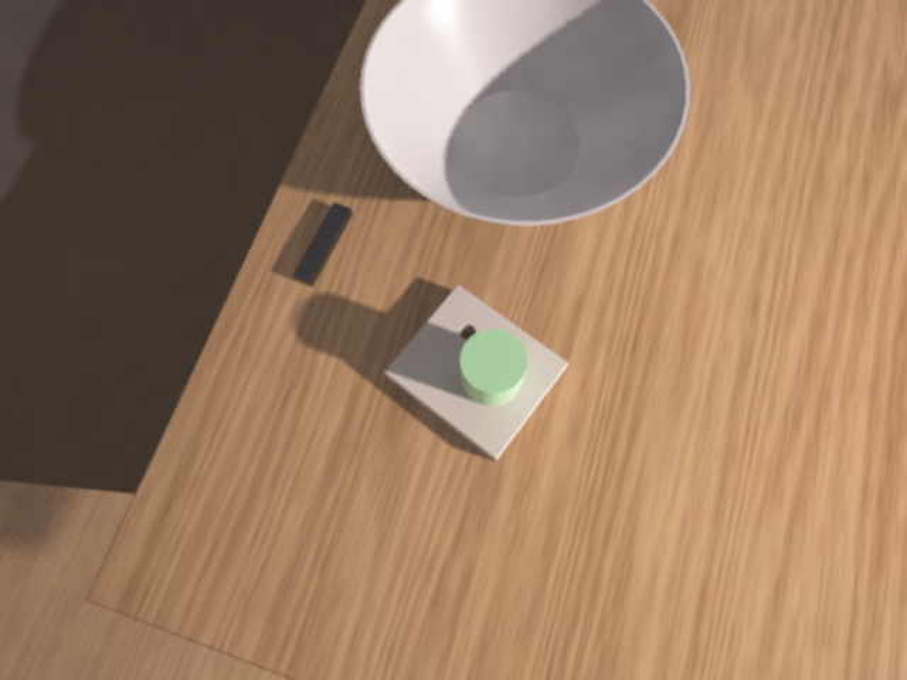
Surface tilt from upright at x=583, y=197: 42°
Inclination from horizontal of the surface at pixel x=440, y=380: 0°
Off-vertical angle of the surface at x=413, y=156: 42°
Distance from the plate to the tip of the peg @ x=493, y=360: 36mm
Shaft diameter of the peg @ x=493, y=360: 37mm
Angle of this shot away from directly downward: 18°
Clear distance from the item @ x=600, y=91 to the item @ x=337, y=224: 54mm
